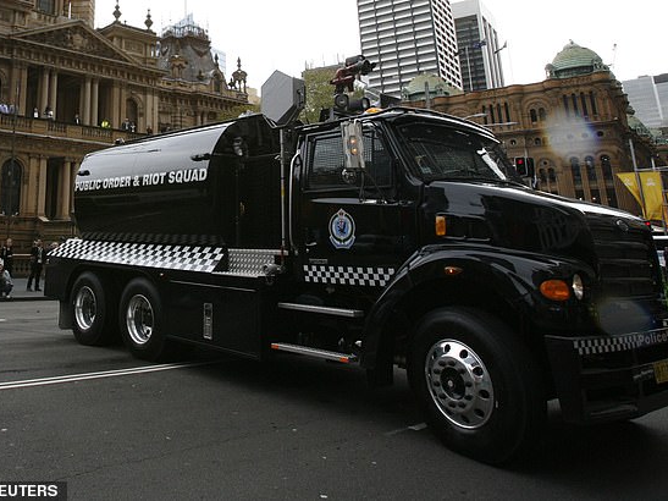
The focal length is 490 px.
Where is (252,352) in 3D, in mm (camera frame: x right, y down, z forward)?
(-885, 1108, 5332)

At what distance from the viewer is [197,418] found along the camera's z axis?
4621mm

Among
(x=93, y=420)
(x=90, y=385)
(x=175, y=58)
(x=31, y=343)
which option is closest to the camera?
(x=93, y=420)

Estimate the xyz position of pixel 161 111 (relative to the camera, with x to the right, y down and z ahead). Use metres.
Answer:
(-20.72, -16.72, 59.61)

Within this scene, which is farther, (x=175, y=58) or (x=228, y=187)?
(x=175, y=58)

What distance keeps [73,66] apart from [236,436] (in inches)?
2054

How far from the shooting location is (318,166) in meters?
5.38

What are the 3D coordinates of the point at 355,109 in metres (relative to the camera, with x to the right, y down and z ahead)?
(0.25, -1.59, 5.49)

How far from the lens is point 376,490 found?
3.15 meters

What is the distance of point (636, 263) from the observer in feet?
12.7

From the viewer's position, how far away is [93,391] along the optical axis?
5.47 metres

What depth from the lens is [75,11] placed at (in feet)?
196

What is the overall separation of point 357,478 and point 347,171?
8.69 feet

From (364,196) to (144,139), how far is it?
4721mm

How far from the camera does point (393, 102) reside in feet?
21.2

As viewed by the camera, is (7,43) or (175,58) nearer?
(7,43)

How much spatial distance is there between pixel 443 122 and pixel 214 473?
394 centimetres

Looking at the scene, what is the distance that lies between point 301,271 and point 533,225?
265cm

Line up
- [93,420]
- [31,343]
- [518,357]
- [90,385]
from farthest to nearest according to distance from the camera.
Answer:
[31,343] → [90,385] → [93,420] → [518,357]

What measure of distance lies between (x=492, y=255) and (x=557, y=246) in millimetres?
468

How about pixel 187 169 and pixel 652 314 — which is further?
pixel 187 169

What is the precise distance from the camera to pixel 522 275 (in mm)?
3447

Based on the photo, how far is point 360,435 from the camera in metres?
4.18
